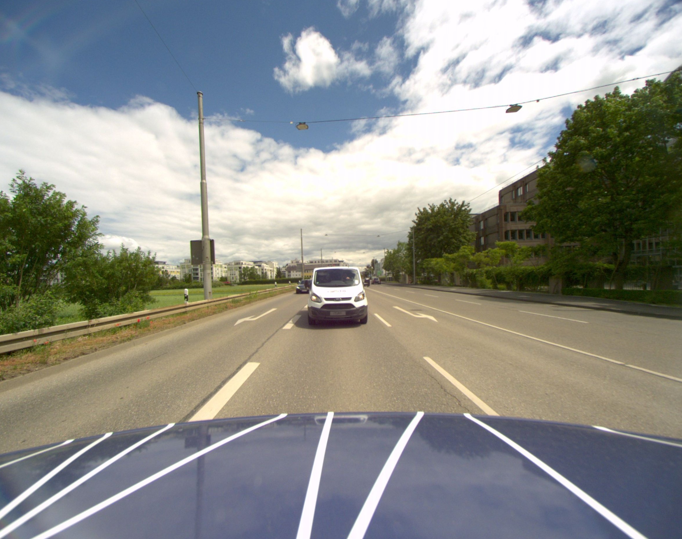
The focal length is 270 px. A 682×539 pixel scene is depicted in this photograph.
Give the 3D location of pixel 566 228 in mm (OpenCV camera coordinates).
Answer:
(13550, -2432, 16649)

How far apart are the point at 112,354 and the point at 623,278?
30.6 meters

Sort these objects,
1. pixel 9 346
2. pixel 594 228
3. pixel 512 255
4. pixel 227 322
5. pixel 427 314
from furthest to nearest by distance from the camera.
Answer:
1. pixel 512 255
2. pixel 594 228
3. pixel 427 314
4. pixel 227 322
5. pixel 9 346

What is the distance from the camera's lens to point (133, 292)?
25.9ft

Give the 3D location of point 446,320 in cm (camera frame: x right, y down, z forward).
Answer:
(391, 192, 1000)

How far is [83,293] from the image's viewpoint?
6906 mm

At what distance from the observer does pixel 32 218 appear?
4.97m

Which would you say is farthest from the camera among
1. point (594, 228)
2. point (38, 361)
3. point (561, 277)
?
point (561, 277)

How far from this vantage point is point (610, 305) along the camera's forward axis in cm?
1305

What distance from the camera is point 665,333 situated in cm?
769

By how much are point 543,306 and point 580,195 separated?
803cm

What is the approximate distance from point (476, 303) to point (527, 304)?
2.54m

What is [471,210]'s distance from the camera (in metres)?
45.6

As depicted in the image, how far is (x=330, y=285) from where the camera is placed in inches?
413

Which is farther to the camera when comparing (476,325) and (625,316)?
(625,316)

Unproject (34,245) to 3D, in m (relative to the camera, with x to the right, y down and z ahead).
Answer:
(-6.44, -0.50, 5.37)

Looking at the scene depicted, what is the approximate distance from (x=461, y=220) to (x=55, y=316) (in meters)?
45.4

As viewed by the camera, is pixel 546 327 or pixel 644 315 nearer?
pixel 546 327

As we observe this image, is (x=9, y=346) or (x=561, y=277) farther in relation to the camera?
(x=561, y=277)

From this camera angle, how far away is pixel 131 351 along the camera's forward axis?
605 centimetres

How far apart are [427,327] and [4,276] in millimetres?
9938

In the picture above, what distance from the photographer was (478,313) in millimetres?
11801

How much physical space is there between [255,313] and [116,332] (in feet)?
20.3
